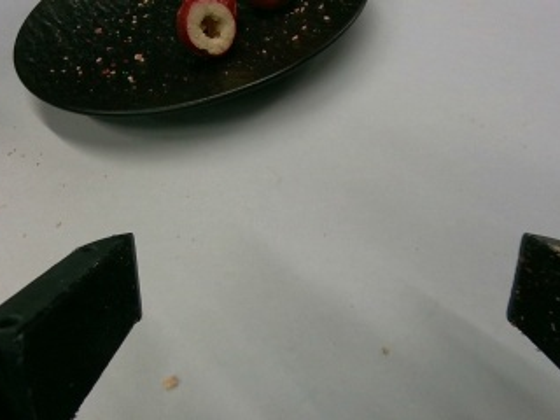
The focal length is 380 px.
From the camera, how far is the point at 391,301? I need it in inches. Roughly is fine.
5 inches or so.

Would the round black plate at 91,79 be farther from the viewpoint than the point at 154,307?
Yes.

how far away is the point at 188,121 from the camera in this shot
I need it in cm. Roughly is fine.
It's about 19 centimeters away.

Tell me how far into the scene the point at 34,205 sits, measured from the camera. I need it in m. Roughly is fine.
Close to 0.18 meters.

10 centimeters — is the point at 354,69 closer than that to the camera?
No.

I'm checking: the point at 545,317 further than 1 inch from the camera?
Yes.

